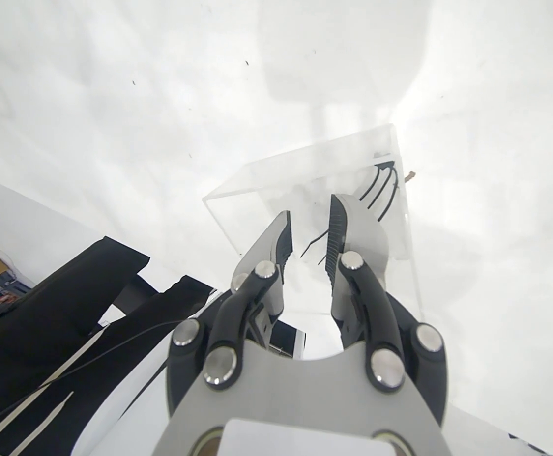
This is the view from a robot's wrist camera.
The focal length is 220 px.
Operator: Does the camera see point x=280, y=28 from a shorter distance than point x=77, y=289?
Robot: yes
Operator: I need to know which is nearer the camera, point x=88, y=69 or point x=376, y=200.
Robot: Should be point x=376, y=200.
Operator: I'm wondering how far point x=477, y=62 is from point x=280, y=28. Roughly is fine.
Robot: roughly 8 cm
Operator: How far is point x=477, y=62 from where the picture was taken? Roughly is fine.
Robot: I'd estimate 7 cm.
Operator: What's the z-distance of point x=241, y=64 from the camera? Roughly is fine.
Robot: The depth is 10 cm.
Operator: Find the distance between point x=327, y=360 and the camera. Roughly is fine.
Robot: That's 6 cm.
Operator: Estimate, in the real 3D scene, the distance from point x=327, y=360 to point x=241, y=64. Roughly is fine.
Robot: Somewhere around 13 cm.
